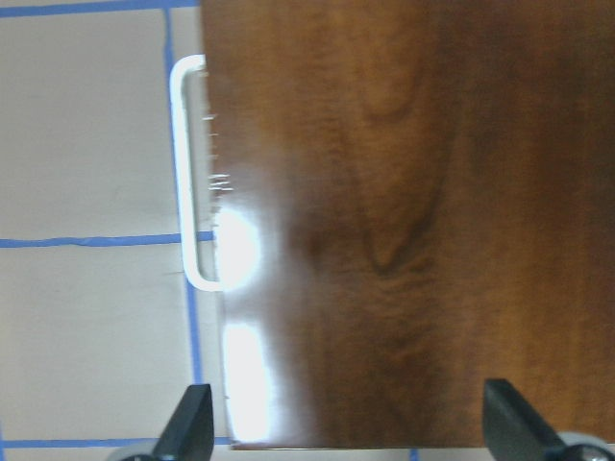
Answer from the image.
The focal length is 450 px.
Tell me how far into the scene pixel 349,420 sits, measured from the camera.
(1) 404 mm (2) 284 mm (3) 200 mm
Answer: (2) 284 mm
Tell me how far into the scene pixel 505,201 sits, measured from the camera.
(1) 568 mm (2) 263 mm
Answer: (2) 263 mm
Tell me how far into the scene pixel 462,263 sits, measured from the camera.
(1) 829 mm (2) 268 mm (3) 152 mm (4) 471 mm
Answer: (2) 268 mm
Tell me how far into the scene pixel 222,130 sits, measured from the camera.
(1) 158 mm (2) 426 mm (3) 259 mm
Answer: (3) 259 mm
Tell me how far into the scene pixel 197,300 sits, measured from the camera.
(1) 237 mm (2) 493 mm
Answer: (2) 493 mm
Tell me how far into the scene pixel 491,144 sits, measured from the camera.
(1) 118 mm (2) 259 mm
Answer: (2) 259 mm
